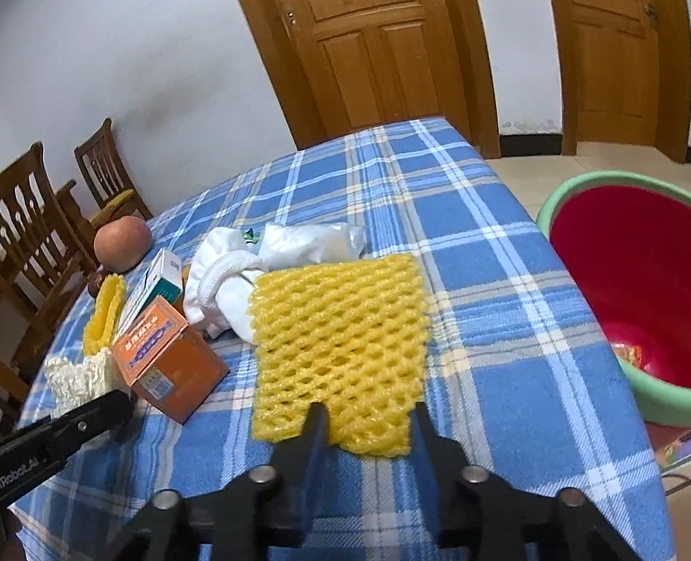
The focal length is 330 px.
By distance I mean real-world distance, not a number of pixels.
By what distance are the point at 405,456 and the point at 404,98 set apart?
1.794 metres

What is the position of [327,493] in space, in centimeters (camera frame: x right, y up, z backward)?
(-0.8, -8.2, -10.9)

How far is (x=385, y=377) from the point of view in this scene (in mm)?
120

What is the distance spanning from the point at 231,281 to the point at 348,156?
0.777ft

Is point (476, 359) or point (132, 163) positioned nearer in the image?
point (476, 359)

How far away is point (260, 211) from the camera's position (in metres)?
0.317

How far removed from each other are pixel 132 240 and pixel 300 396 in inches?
13.12

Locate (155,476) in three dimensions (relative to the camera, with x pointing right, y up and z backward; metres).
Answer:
(-0.106, -0.100, -0.134)

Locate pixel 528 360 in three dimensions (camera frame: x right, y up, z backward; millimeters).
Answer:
(78, -32, -123)

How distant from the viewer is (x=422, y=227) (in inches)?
8.39

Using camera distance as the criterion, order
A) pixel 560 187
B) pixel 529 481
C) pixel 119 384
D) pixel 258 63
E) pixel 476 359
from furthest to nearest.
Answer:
pixel 258 63
pixel 560 187
pixel 119 384
pixel 476 359
pixel 529 481

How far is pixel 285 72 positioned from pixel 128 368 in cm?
160.9

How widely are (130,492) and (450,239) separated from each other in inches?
9.60

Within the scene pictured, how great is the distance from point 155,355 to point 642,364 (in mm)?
518

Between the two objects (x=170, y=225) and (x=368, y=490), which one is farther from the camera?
(x=170, y=225)

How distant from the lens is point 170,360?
0.466 feet

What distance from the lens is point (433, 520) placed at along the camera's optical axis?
0.201 ft

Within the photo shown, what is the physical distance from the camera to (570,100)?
1.176m

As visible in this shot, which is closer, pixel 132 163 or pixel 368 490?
pixel 368 490

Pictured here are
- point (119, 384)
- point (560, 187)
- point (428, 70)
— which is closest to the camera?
point (119, 384)

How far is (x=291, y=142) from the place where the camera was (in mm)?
1563

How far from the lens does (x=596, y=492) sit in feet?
0.241

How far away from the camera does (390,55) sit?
139.5 centimetres
